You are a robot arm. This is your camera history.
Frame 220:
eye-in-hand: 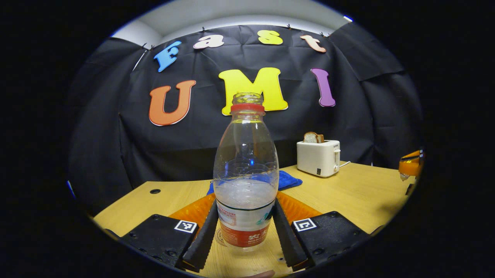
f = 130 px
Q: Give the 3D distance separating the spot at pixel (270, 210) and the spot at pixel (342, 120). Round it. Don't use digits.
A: Seventy-four centimetres
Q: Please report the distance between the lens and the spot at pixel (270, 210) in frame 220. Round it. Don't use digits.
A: Nine centimetres
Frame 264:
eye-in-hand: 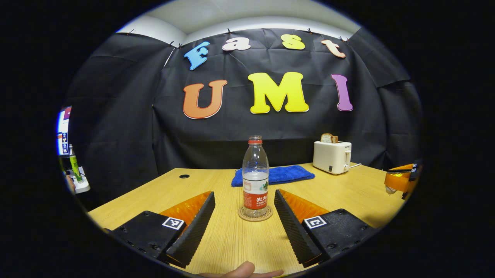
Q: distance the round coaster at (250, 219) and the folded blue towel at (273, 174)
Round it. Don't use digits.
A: Twenty-seven centimetres
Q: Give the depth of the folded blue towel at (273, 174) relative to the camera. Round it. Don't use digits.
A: Forty-six centimetres
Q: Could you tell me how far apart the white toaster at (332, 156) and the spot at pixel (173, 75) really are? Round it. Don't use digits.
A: One hundred thirteen centimetres
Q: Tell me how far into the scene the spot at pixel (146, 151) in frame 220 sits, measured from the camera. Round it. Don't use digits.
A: Forty-eight centimetres
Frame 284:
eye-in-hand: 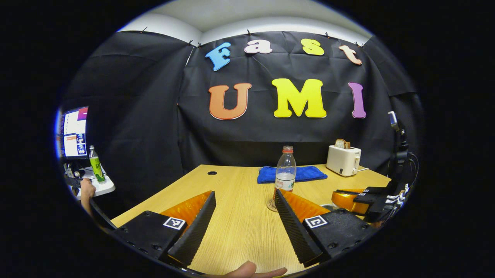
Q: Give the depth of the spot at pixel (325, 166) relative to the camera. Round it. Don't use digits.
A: Sixty-four centimetres
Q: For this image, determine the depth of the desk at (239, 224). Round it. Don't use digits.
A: Twenty-four centimetres
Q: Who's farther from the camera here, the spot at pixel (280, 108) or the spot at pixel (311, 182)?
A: The spot at pixel (280, 108)
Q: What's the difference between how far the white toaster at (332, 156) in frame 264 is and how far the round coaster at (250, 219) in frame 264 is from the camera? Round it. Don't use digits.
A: Twenty-two centimetres
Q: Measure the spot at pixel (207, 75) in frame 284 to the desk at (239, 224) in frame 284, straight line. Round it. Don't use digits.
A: One hundred centimetres
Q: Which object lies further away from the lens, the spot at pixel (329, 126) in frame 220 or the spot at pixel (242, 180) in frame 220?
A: The spot at pixel (329, 126) in frame 220
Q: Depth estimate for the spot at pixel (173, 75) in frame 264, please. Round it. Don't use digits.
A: Sixty-seven centimetres
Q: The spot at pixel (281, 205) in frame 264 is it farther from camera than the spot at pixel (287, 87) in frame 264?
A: No
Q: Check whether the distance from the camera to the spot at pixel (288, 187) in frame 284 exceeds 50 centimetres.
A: No
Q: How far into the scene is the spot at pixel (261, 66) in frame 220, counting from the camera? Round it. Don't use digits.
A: Fifty-six centimetres
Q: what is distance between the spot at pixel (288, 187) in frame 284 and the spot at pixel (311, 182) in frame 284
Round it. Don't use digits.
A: Twenty-six centimetres
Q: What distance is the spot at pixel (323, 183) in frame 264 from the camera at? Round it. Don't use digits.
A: Thirty-six centimetres
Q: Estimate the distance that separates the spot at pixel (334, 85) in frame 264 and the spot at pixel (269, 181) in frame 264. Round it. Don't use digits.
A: Seventy-eight centimetres
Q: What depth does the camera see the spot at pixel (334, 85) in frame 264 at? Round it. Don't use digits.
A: Fifty-seven centimetres
